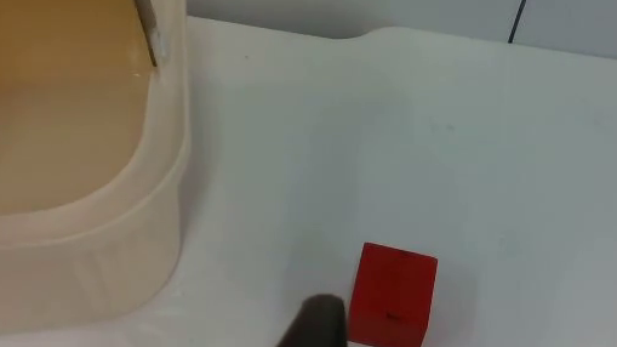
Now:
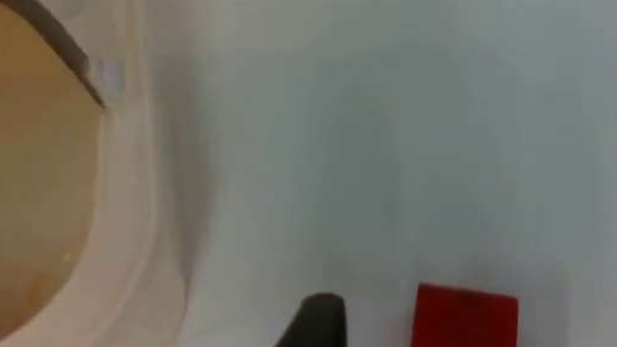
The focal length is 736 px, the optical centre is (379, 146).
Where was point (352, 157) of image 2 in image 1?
[319, 162]
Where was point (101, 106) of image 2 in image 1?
[154, 65]
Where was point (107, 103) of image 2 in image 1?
[158, 63]
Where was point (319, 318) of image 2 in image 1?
on the gripper
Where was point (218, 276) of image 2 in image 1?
[204, 236]
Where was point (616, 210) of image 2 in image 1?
[521, 221]
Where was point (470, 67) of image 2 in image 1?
[419, 109]
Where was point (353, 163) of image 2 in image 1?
[320, 167]
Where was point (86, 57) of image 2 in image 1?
[154, 18]
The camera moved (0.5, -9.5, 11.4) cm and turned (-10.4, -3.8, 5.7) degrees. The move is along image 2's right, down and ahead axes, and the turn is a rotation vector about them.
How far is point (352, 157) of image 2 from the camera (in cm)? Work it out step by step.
In image 1: (319, 162)
Lens distortion: small
Without the rotation = (319, 162) rotated by (10.4, 3.8, -5.7) degrees = (363, 31)
Parallax in y = 31 - 157 = -126 px
Pixels from centre = 31 - 146 = -115 px
Depth = (focal length * move down - pixels from centre * move ahead) / parallax = (736 * (-9.5) - (-115) * 11.4) / (-126) = (-6992 - (-1311)) / (-126) = -5681 / (-126) = 45.1 cm
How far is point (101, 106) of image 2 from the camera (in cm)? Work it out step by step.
In image 1: (154, 65)
Lens distortion: small
Without the rotation = (154, 65) rotated by (10.4, 3.8, -5.7) degrees = (186, -50)
Parallax in y = -50 - 106 = -156 px
Pixels from centre = -50 - 146 = -196 px
Depth = (focal length * move down - pixels from centre * move ahead) / parallax = (736 * (-9.5) - (-196) * 11.4) / (-156) = (-6992 - (-2234.4)) / (-156) = -4757.6 / (-156) = 30.5 cm
